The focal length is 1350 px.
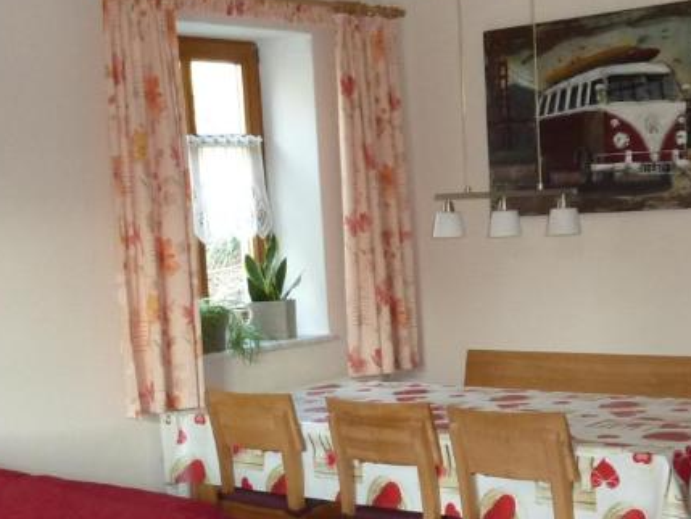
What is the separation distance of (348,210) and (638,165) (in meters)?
1.25

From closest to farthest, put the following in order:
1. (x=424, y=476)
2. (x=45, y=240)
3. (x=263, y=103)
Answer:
1. (x=424, y=476)
2. (x=45, y=240)
3. (x=263, y=103)

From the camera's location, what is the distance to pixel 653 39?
5.32m

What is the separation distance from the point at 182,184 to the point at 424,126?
4.63 ft

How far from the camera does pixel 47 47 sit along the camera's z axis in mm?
4865

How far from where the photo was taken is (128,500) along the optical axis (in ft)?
11.1

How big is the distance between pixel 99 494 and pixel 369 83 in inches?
116

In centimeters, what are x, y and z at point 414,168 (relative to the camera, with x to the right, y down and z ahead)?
(32, -41, 617)

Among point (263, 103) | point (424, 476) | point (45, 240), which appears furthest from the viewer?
point (263, 103)

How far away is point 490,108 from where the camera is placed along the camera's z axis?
586 cm

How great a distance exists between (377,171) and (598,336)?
1.20 m

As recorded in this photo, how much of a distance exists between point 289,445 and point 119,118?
1363 millimetres

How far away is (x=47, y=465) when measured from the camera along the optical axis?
4.84m

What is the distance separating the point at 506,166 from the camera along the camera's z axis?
5.84m

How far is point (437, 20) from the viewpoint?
19.8ft

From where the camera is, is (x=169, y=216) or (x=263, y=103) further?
(x=263, y=103)

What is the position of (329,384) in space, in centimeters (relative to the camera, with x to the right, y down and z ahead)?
(-6, 50, 539)

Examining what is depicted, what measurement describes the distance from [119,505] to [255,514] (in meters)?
1.39

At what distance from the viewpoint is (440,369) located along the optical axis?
20.3ft

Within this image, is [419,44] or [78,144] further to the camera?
[419,44]

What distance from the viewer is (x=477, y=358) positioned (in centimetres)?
589

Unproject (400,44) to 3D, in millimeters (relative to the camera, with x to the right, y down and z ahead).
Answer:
(248, -957, 6144)

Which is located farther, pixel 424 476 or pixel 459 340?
pixel 459 340
